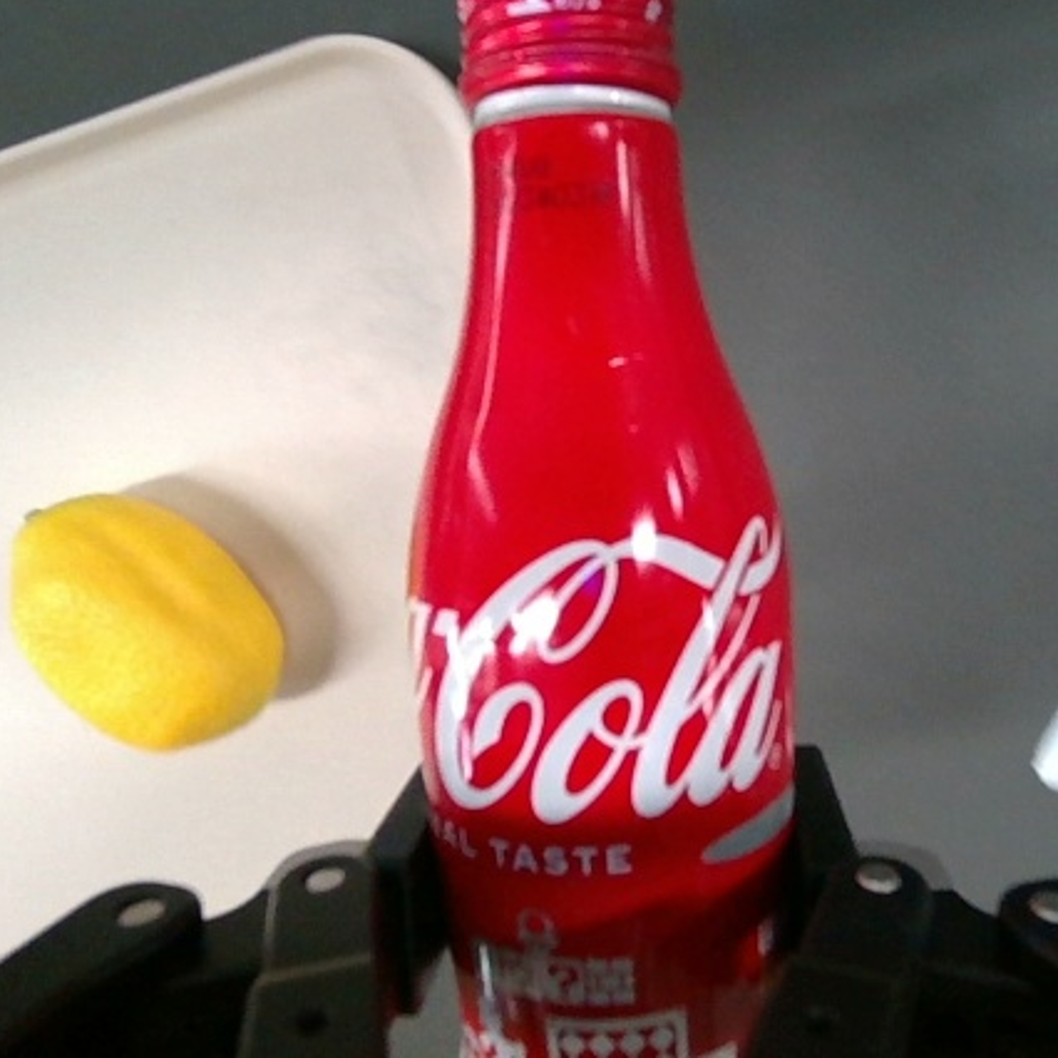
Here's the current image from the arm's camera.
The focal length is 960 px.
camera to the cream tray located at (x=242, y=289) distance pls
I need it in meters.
0.278
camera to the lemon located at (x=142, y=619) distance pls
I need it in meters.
0.249
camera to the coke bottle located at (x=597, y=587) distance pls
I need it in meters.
0.106
